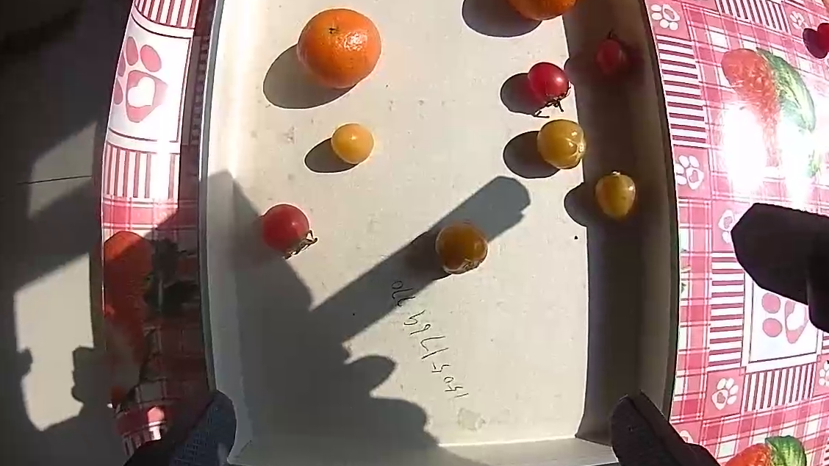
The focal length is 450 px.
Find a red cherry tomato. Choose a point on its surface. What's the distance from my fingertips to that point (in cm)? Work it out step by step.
Where the fingertips would meet: at (419, 380), depth ≈ 13.1 cm
Red cherry tomato: at (287, 234), depth ≈ 19.8 cm
Forward = object depth − fingertip depth = 19.8 − 13.1 = 6.7 cm
Right of the fingertips ≈ -5.9 cm
Down from the fingertips ≈ -4.8 cm
Total distance = √(forward² + right² + down²) = √(6.7² + (-5.9)² + (-4.8)²) = 10.1 cm
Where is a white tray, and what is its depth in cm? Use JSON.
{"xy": [320, 343], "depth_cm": 21.7}
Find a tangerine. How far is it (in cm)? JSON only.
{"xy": [340, 48], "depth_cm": 18.3}
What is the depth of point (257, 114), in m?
0.217
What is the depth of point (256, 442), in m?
0.216
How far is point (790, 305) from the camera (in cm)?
21.0
